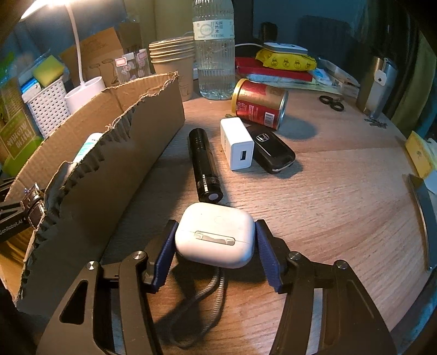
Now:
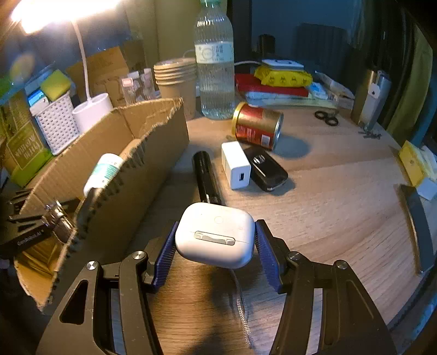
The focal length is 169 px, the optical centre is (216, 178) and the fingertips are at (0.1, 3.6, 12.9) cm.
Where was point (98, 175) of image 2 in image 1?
[80, 155]
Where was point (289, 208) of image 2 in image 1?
[297, 193]
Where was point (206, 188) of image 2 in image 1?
[202, 168]
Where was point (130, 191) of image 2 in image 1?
[113, 170]
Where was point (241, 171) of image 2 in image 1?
[243, 148]
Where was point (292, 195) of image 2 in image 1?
[300, 179]
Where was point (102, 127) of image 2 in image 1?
[92, 107]
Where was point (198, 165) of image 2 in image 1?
[194, 142]
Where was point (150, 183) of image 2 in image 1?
[138, 162]
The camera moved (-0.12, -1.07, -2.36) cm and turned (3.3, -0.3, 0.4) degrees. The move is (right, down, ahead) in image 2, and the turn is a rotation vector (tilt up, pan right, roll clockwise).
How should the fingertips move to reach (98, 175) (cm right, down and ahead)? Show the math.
In image 1: (80, 155)
Lens distortion: too large to triangulate
Estimated depth ~ 14.9 cm
Right of the camera ~ -12.7 cm
Down from the camera ~ -0.3 cm
From the fingertips = (right, down, depth) - fingertips = (-12.7, -0.3, 14.9) - (0.1, 3.6, 12.9) = (-12.8, -3.9, 2.0) cm
Between the fingers? no
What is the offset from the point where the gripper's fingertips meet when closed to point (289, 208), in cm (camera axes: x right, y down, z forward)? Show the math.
In image 1: (297, 193)
Lens distortion: small
With the camera's turn undone = (297, 193) rotated by (-3.3, 0.3, -0.4) degrees = (299, 202)
Disparity in x = 299 - 289 = 10 px
Pixels from centre = 299 - 216 = 83 px
Depth = (focal length * move right - pixels from centre * move ahead) / disparity = (169 * (-0.12) - 83 * (-2.36)) / 10 = (-20.28 - (-195.88)) / 10 = 175.6 / 10 = 17.6 cm
Right of the camera ~ 8.2 cm
Down from the camera ~ 3.4 cm
From the fingertips = (right, down, depth) - fingertips = (8.2, 3.4, 17.6) - (0.1, 3.6, 12.9) = (8.1, -0.2, 4.7) cm
Between the fingers? no
